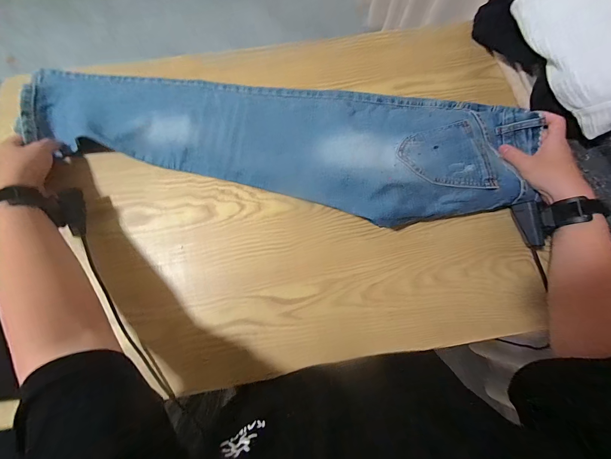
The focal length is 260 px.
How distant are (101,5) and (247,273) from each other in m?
1.855

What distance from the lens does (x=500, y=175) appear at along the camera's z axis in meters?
0.395

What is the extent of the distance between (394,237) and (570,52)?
354 mm

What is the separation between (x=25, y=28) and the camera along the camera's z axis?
1.344 m

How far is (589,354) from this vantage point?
0.346 meters

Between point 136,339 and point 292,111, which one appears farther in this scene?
point 292,111

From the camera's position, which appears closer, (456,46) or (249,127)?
(249,127)

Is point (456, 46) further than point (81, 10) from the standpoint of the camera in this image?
No

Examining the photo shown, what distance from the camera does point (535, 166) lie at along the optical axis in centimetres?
39.6

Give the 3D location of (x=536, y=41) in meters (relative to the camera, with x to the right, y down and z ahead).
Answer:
(0.357, -0.290, 0.397)

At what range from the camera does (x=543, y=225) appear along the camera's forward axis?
0.380m

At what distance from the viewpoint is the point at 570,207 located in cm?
35.6

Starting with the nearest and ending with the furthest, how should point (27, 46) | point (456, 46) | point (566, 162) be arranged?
point (566, 162) < point (456, 46) < point (27, 46)

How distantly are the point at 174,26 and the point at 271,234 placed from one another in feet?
5.610

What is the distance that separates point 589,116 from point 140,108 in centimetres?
71.6

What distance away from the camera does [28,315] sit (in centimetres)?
27.1

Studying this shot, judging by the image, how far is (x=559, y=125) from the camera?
0.392 metres

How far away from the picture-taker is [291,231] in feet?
1.435

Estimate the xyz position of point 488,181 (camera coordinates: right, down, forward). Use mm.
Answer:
(280, -74, 393)

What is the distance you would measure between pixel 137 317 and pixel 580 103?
2.453 feet

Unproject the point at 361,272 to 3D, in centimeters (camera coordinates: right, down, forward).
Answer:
(9.3, 7.1, 42.3)

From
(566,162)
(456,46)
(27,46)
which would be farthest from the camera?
(27,46)

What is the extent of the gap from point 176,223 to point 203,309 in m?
0.148
